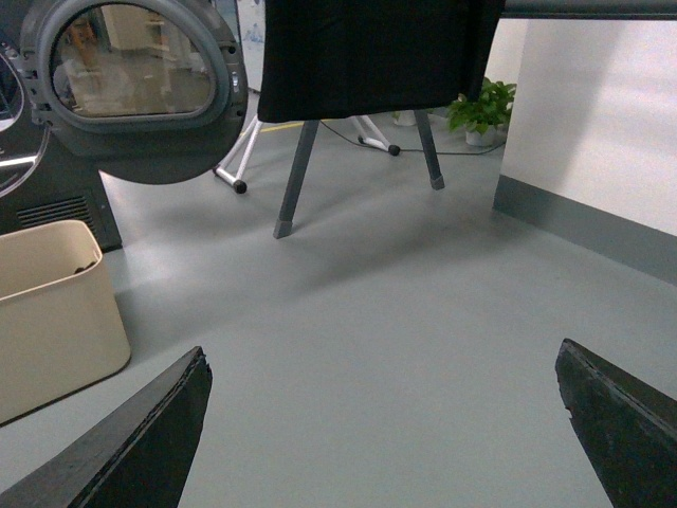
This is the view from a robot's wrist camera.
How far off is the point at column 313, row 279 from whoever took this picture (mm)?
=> About 1079 mm.
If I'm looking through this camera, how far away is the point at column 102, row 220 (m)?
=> About 1.103 m.
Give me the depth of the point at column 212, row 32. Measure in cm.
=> About 76.9 cm.
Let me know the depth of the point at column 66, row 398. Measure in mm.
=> About 770 mm.
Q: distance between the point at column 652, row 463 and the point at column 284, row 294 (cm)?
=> About 96.9 cm.
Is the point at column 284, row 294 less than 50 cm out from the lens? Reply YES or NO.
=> NO.
